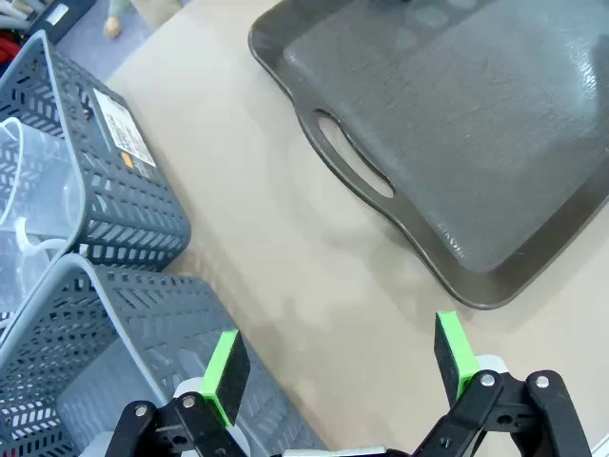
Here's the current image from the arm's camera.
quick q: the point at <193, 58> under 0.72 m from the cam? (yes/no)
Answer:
Yes.
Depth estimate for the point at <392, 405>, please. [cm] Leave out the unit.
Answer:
22.8
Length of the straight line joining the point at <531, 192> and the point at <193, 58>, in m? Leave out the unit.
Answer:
0.322
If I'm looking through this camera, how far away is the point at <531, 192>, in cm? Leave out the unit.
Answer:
21.3
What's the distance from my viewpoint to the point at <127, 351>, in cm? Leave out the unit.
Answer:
27.9
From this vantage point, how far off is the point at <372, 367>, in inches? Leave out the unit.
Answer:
9.2
